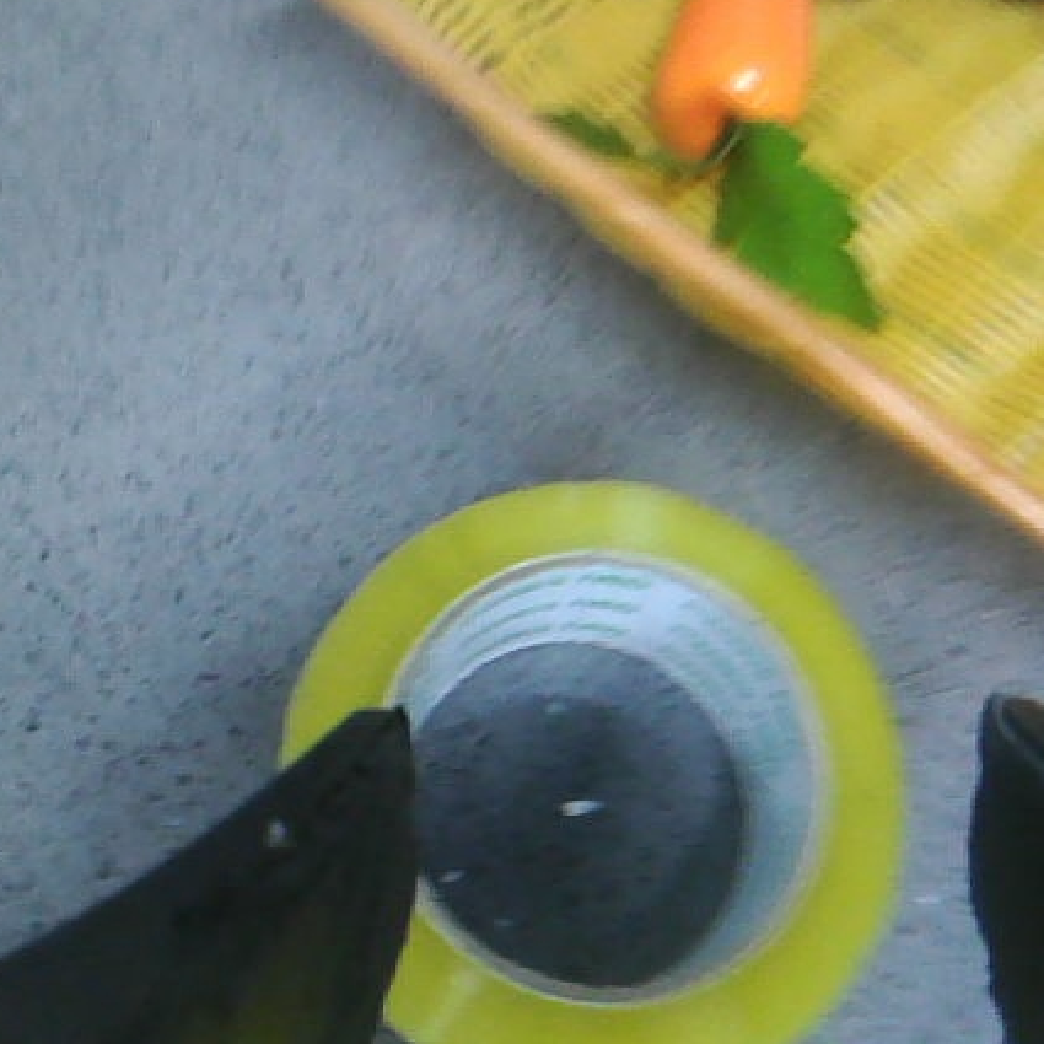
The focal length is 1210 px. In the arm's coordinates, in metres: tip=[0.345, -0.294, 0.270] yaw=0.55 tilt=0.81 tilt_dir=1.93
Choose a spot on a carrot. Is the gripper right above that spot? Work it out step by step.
Carrot: pixel (735, 62)
Going straight down, the gripper lands at: (514, 963)
Gap right in the image ~ 0.034 m
Gap up in the image ~ 0.212 m
Image right, in the arm's axes = (cos(yaw), sin(yaw)) = (cos(0.55), sin(0.55)) = (0.853, 0.523)
Image up, in the arm's axes = (-sin(yaw), cos(yaw)) = (-0.523, 0.853)
Move = gap right * image right + gap up * image up = 0.034 * (0.853, 0.523) + 0.212 * (-0.523, 0.853) = (-0.082, 0.199) m
New position = tip + move = (0.345, -0.294) + (-0.082, 0.199) = (0.263, -0.095) m
Length of the move = sqrt((-0.082)**2 + 0.199**2) = 0.215 m
Lined up (within 0.02 m)? 0.215 >= 0.02, so no
